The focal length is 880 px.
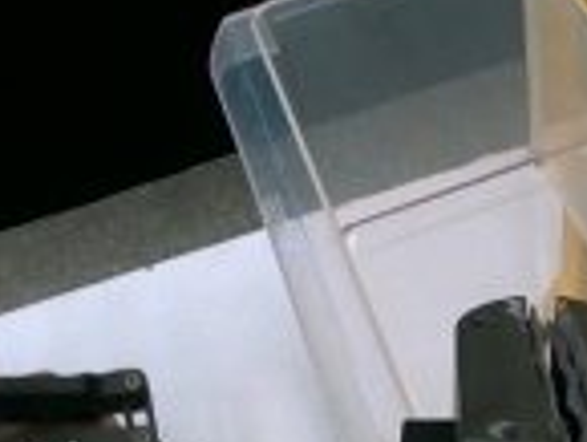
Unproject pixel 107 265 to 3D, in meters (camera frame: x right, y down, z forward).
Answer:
(-0.264, 0.068, 1.358)

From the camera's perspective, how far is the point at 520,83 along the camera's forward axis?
233 millimetres

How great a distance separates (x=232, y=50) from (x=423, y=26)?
46mm

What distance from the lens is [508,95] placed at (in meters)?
0.236

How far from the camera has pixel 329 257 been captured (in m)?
0.157

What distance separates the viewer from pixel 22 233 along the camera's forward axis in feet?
4.655

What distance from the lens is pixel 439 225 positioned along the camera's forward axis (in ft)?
0.878

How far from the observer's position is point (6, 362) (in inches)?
20.91

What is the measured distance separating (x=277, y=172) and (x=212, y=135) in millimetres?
1128

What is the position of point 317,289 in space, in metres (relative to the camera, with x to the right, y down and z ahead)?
(0.005, 0.012, 0.156)

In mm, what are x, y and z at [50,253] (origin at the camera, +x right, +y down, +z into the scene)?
(-350, 51, 1390)

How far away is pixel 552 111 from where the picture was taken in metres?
0.229

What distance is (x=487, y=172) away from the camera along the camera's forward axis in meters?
0.255

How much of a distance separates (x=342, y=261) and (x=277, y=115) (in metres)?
0.041

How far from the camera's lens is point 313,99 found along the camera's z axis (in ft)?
0.730

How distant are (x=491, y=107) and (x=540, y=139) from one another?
0.022m
